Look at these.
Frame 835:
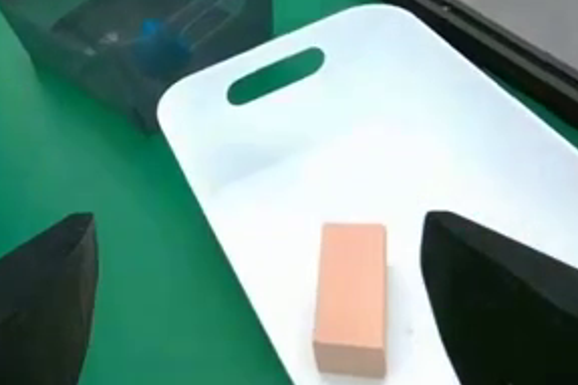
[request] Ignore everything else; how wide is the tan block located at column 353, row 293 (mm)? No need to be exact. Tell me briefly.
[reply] Close to 29 millimeters.
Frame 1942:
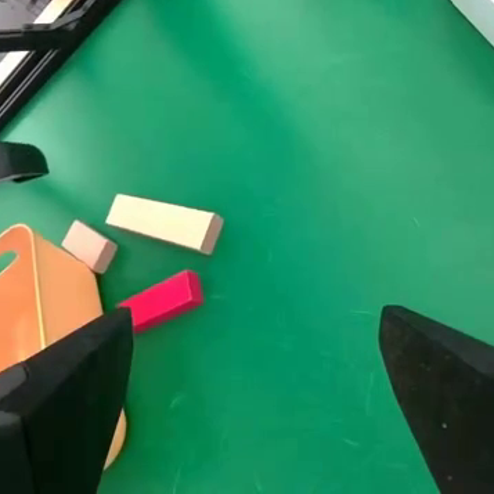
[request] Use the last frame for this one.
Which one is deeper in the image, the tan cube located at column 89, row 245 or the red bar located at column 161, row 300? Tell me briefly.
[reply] The tan cube is further away.
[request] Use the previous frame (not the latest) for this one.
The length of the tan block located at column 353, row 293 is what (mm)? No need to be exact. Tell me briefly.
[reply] around 65 millimeters
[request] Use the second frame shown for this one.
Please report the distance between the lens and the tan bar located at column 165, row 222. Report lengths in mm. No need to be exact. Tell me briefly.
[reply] The camera is 354 millimeters from the tan bar located at column 165, row 222.
